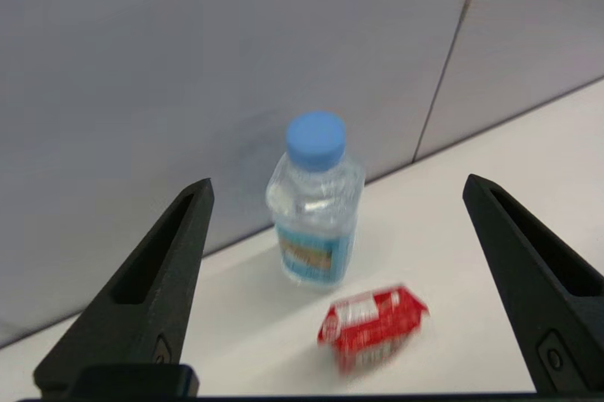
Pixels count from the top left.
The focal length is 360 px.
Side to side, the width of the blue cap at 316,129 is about 1.4 inches.
